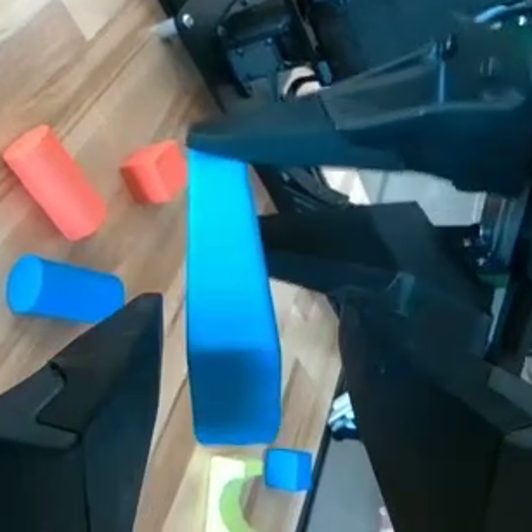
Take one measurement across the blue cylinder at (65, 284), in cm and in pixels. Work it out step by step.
True size ≈ 3.1 cm
Edge pixels: (61, 320), (69, 263)
Size in the image = sqrt((69 - 61)^2 + (320 - 263)^2) = 58 px
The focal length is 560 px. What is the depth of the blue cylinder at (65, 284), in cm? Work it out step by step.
Depth = focal length * true size / size in the image = 560 * 3.1 / 58 = 29.9 cm
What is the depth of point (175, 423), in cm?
39.7
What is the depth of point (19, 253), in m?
0.309
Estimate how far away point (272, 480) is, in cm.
47.6
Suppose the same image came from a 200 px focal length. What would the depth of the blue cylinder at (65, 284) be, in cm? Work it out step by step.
Depth = focal length * true size / size in the image = 200 * 3.1 / 58 = 10.7 cm
